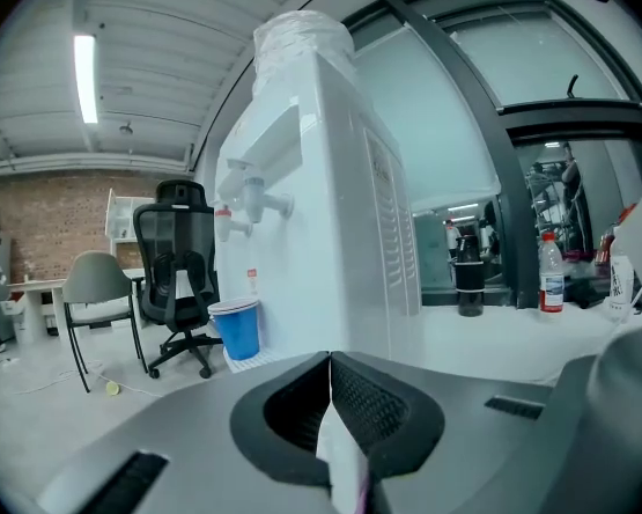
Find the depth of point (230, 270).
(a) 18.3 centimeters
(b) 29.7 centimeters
b
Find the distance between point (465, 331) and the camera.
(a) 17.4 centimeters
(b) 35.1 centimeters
b
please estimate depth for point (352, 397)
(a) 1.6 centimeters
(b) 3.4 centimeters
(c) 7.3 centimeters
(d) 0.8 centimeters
c
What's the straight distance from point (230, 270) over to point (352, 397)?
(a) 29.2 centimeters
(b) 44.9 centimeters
a
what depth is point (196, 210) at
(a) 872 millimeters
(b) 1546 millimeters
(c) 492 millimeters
a
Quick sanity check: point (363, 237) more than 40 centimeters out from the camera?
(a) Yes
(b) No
b
